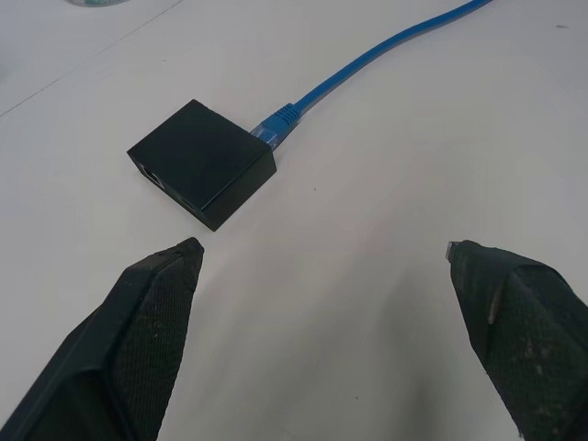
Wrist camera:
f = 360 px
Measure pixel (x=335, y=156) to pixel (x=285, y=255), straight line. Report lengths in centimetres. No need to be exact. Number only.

6

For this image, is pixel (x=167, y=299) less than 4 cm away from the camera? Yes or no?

no

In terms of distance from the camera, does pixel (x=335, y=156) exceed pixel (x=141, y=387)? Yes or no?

yes

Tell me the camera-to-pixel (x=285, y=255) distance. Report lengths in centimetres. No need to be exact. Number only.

15

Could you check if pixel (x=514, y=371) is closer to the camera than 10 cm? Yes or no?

yes

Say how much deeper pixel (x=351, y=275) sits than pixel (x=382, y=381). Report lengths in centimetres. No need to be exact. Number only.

2

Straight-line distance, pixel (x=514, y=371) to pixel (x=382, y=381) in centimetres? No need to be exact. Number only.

6

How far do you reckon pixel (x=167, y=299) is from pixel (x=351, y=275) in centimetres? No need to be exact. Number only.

9

